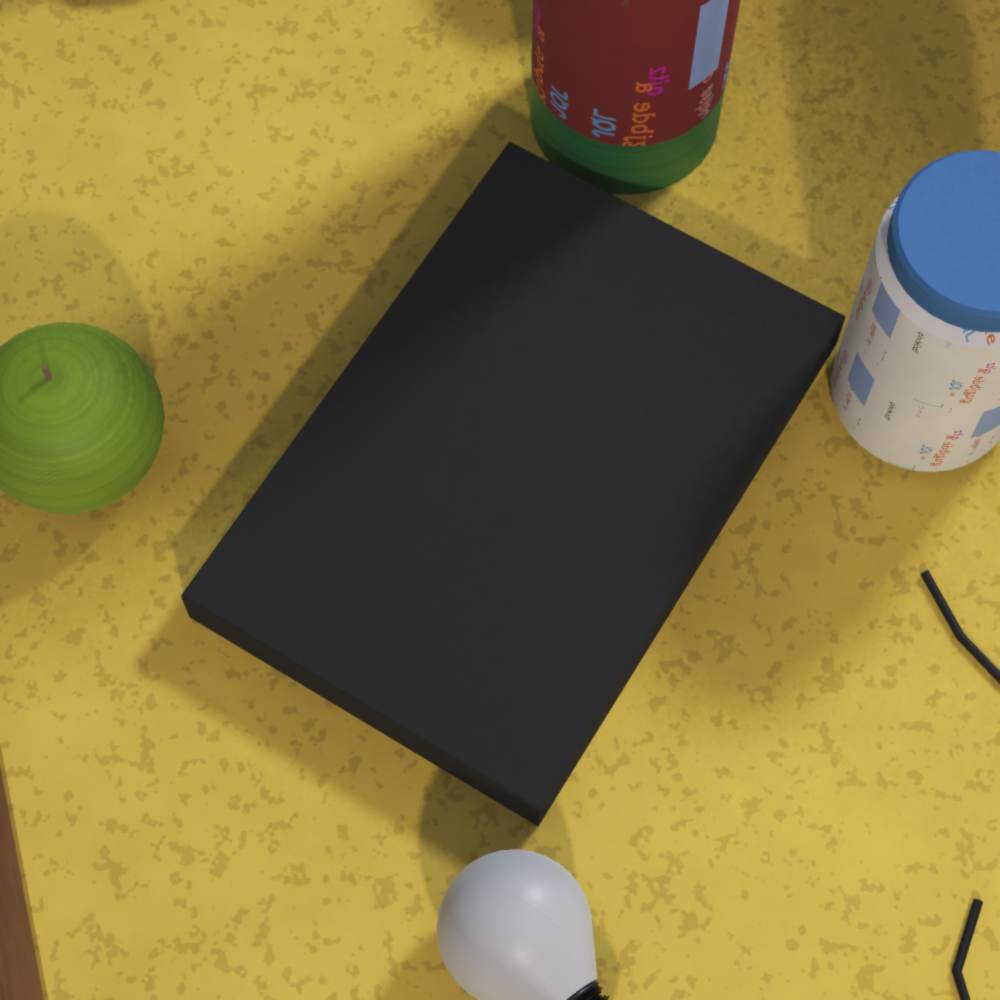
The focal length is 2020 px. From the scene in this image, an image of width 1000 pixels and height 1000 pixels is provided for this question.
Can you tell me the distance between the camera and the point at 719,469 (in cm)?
84.1

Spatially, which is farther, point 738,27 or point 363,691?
point 738,27

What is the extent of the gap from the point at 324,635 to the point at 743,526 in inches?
7.31

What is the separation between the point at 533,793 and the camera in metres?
0.786

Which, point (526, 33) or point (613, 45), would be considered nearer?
point (613, 45)

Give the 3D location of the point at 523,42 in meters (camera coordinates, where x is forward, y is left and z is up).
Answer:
(0.959, -0.011, 0.217)

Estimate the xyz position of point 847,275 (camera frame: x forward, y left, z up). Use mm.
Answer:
(909, -156, 101)

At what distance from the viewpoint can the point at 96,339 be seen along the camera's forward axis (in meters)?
0.822

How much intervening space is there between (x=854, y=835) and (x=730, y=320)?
8.82 inches

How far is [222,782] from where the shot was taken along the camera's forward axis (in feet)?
2.676

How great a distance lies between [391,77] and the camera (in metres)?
0.951

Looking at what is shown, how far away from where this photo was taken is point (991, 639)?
2.757ft

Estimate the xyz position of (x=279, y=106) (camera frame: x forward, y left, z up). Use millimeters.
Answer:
(945, 103, 184)

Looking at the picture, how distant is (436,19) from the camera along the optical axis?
0.964m

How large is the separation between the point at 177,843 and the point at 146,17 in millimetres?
402

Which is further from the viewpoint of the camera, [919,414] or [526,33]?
[526,33]

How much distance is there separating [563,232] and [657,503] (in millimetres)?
135

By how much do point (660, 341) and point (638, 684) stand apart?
14.8 centimetres

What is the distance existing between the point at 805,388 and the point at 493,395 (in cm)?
13.6

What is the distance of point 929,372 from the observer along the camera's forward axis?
2.581 feet

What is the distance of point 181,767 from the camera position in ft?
2.684
